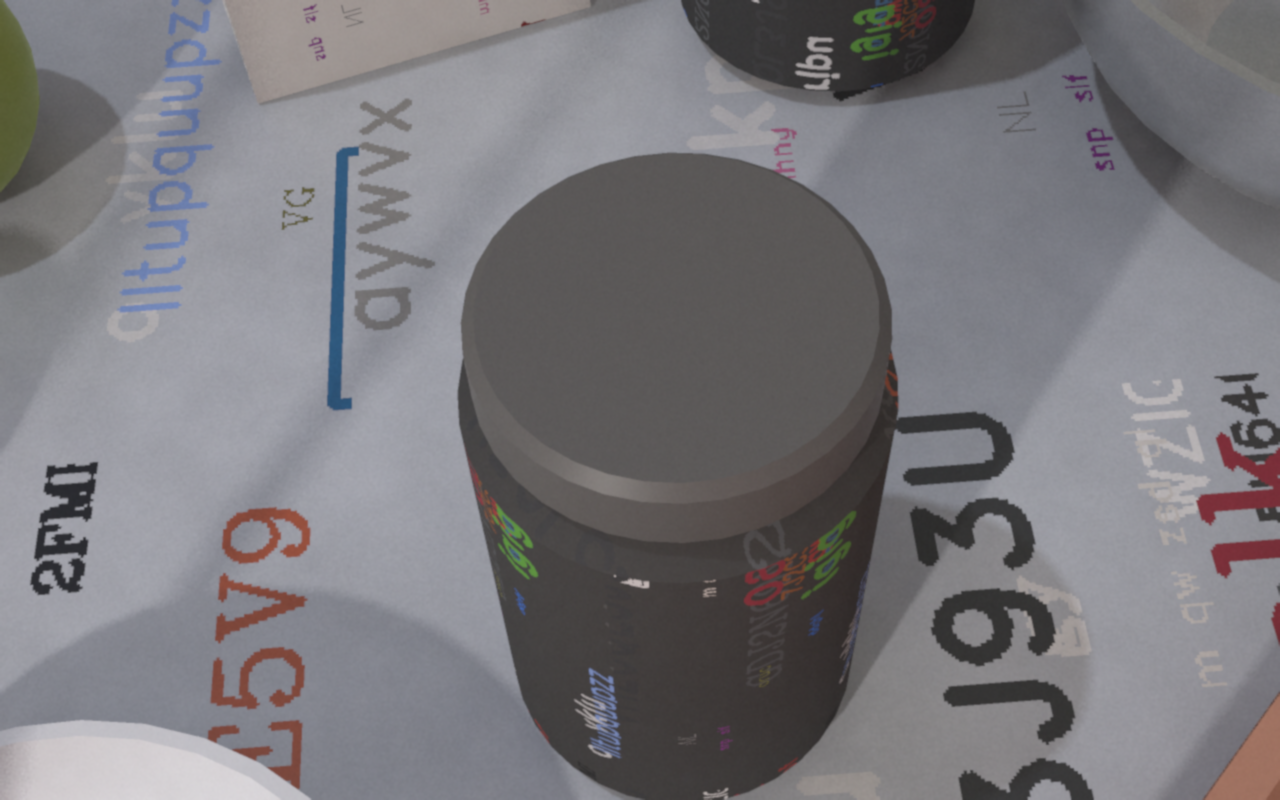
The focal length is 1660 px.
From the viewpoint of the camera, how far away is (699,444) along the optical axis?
0.22m

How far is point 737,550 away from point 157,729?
0.410 feet

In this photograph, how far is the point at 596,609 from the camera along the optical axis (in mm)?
247

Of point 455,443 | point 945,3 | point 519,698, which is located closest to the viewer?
point 519,698

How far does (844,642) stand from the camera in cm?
28.7

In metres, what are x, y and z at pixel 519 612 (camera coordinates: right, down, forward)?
(-0.020, 0.035, 0.272)

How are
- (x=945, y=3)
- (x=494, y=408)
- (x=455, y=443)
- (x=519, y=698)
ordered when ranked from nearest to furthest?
(x=494, y=408)
(x=519, y=698)
(x=455, y=443)
(x=945, y=3)

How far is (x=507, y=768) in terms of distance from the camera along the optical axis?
32.2cm

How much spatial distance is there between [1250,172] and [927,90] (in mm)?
95

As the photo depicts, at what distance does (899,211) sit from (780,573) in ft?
0.57

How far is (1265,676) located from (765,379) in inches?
6.15

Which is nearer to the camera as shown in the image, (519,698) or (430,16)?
(519,698)

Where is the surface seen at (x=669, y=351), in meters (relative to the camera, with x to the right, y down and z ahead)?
(0.004, -0.007, 0.231)

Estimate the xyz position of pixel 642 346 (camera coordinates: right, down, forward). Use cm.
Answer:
(0.0, -0.7, 23.2)

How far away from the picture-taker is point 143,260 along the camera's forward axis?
0.39 metres

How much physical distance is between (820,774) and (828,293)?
0.12 metres

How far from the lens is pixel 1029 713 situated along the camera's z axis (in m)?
0.33

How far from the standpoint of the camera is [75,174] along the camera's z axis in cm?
40.8

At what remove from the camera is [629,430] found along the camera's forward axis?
22.5cm

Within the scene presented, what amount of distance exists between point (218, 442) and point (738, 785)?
5.48 inches

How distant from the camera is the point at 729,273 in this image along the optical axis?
0.24 meters

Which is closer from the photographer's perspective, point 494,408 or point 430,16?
point 494,408

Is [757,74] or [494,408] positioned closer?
[494,408]
